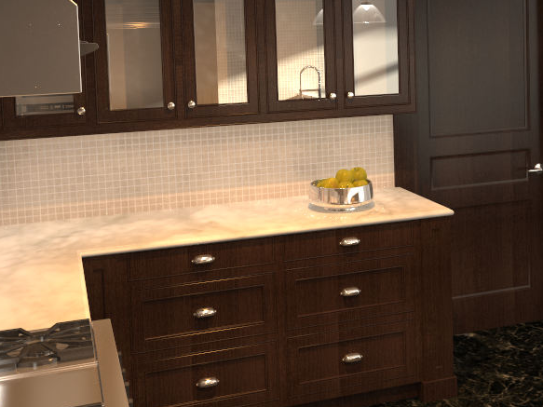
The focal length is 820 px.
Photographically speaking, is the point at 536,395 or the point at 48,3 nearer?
the point at 48,3

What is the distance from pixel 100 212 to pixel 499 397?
2.10 metres

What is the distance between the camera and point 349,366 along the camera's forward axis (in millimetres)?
3918

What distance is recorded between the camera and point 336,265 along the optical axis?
12.4 feet

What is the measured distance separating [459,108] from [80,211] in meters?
2.11

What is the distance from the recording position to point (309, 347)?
385 cm

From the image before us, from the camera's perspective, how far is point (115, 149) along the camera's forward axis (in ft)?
13.3

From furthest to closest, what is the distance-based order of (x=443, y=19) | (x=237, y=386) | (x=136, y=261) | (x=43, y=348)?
(x=443, y=19) > (x=237, y=386) > (x=136, y=261) > (x=43, y=348)

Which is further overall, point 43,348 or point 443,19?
point 443,19

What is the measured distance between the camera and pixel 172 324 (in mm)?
3659

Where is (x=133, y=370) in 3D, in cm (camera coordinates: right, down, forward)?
(-57, 68, 365)

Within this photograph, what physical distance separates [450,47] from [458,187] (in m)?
0.80

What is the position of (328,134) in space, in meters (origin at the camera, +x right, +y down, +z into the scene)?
(0.30, -0.36, 4.30)

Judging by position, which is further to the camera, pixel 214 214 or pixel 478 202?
pixel 478 202

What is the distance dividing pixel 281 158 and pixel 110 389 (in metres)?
2.28

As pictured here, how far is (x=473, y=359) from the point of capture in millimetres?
4463

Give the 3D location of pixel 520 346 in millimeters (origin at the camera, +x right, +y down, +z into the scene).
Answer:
(1368, 784, 4592)

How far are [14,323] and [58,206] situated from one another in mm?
1424

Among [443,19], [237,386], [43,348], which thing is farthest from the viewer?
[443,19]

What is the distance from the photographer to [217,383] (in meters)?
3.76

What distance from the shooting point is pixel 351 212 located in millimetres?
3900

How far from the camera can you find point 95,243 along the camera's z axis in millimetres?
3571

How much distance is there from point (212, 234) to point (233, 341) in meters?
0.48
